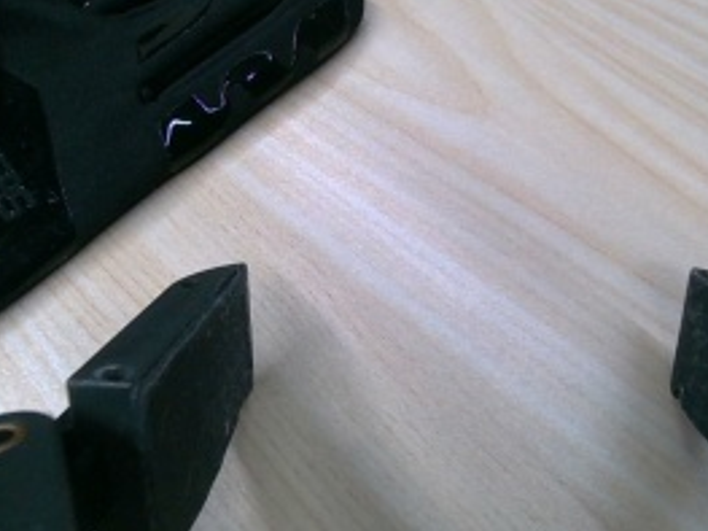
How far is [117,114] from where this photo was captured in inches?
5.15

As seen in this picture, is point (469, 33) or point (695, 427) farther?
point (469, 33)

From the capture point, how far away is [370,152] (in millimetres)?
130

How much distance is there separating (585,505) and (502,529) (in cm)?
1.5

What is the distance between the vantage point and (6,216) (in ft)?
0.393

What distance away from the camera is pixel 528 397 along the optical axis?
0.104 meters

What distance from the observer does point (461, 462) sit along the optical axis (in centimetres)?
10.0

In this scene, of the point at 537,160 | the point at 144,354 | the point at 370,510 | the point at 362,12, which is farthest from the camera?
the point at 362,12

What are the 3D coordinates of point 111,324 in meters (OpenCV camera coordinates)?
(-0.046, 0.011, 0.117)

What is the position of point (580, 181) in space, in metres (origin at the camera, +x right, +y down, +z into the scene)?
(0.049, -0.018, 0.123)

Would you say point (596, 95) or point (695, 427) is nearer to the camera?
point (695, 427)

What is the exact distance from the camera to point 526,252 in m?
0.117

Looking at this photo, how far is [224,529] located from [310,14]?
0.373 ft

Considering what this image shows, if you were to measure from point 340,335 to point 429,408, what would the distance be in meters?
0.021

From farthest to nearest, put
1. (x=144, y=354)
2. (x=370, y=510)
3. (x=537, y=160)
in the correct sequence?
(x=537, y=160)
(x=370, y=510)
(x=144, y=354)

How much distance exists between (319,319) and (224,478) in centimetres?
3.2

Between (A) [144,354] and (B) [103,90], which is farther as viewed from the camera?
(B) [103,90]

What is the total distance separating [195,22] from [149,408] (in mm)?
108

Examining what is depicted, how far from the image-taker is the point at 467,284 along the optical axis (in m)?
0.115

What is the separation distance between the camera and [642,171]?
0.123 m

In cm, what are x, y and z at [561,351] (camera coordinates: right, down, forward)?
(3.9, 1.6, 10.7)

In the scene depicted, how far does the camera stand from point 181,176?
131 millimetres
